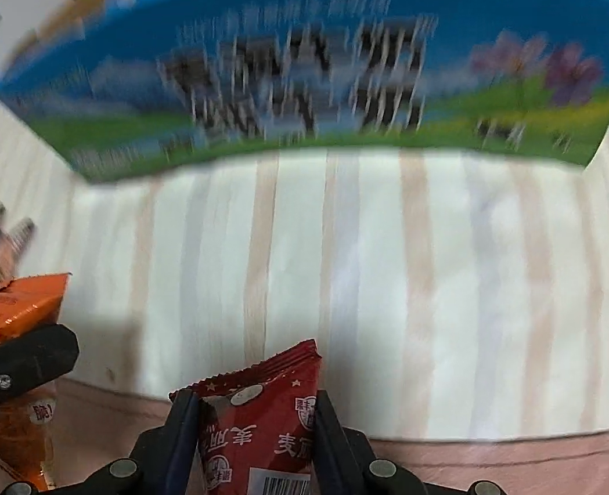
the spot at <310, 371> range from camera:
10.3 cm
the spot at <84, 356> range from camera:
19.4 cm
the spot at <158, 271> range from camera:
20.2 cm
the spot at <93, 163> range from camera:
21.9 cm
